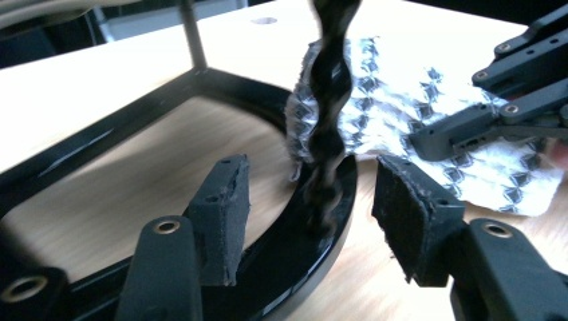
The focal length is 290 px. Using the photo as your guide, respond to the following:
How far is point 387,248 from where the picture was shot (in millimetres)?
170

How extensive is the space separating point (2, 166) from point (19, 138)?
0.040m

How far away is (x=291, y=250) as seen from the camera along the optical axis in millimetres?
150

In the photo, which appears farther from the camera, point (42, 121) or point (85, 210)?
point (42, 121)

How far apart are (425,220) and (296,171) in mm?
146

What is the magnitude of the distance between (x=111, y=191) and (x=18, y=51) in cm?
149.6

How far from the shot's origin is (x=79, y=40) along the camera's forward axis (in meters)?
1.418

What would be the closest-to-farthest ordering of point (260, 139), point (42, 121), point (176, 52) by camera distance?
1. point (260, 139)
2. point (42, 121)
3. point (176, 52)

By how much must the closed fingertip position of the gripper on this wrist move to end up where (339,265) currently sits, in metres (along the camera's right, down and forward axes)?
(0.022, 0.052, 0.050)

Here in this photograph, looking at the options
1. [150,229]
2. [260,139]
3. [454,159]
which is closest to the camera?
[150,229]

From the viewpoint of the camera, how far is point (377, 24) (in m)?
0.442

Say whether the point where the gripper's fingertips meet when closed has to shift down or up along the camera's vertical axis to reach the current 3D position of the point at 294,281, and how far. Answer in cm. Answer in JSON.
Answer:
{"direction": "down", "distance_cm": 5.0}

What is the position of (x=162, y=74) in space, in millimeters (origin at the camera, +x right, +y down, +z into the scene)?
(-148, -105, 351)

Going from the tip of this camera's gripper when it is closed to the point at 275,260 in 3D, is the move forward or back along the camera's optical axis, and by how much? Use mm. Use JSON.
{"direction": "forward", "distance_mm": 32}

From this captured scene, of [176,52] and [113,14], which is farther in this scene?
[113,14]

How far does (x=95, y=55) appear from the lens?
0.404 m

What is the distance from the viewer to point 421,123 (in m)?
0.164

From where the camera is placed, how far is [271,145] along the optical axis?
0.243 meters

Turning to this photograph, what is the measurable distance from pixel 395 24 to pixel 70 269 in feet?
1.580

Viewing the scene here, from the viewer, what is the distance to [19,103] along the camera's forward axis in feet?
1.026

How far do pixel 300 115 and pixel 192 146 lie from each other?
121 mm

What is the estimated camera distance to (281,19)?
1.584 feet

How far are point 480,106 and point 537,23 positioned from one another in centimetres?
5.8

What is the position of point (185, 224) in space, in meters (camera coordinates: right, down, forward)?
(-0.023, 0.015, 0.067)

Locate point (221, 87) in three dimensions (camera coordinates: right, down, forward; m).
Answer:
(-0.066, -0.077, 0.306)

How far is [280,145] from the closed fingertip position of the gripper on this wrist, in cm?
13.2

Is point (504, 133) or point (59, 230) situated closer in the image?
point (504, 133)
